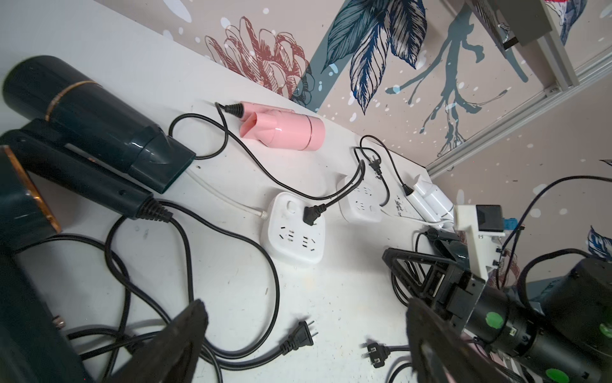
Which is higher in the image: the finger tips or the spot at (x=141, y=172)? the spot at (x=141, y=172)
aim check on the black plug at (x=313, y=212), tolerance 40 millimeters no
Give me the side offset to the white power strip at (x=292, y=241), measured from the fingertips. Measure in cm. left 1.8 centimeters
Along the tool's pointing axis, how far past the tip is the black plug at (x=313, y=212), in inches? 8.7 inches
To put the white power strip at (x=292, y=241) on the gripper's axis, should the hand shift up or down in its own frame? down
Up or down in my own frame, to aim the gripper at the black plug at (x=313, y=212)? down
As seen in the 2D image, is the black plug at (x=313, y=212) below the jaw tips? no
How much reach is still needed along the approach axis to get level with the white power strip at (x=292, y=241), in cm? 18.2 centimeters
